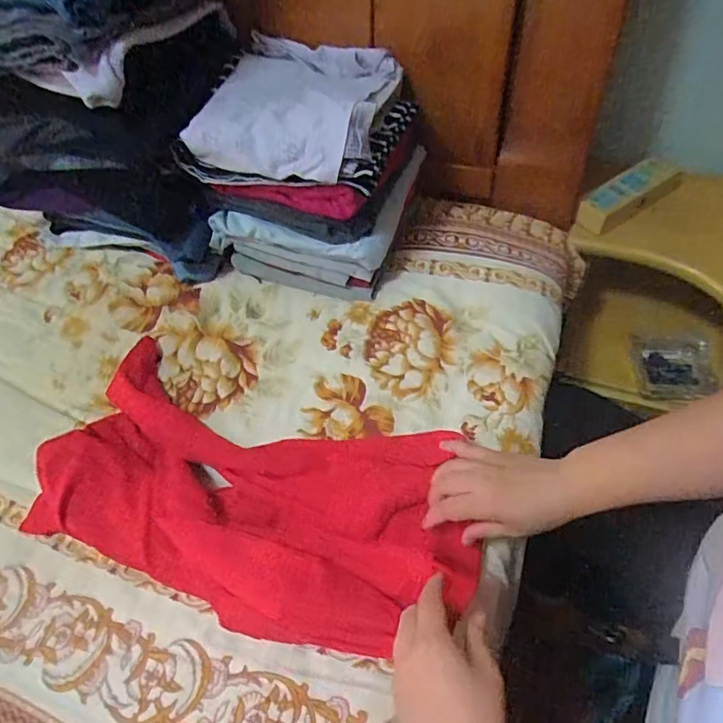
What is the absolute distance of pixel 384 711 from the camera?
43.8 cm

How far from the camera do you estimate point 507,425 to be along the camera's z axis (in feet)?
1.908

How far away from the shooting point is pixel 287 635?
447mm

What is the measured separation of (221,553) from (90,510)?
0.499 ft

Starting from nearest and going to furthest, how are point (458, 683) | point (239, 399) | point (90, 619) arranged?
point (458, 683) < point (90, 619) < point (239, 399)

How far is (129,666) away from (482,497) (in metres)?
0.348

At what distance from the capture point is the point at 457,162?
0.788 meters

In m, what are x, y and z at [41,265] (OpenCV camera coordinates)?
(-0.480, -0.144, 0.789)

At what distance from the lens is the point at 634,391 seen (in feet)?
2.669

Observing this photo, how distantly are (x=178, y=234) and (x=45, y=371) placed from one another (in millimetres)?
250

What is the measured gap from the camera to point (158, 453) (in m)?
0.577

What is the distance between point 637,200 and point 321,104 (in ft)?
1.657

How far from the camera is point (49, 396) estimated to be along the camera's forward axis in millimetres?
667

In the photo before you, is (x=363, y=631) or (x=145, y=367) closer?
(x=363, y=631)

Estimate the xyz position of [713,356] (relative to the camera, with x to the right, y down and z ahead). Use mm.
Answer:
(537, -8, 804)

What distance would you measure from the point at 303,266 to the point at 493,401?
307 millimetres

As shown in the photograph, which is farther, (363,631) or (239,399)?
(239,399)

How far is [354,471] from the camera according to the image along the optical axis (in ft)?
1.823

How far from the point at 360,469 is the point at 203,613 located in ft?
0.658

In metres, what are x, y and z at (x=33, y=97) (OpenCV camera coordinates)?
(-0.392, -0.316, 0.630)

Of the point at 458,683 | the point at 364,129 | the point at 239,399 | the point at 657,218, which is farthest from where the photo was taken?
the point at 657,218

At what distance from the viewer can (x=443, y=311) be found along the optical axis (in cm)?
68.2

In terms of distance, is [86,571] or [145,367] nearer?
[86,571]
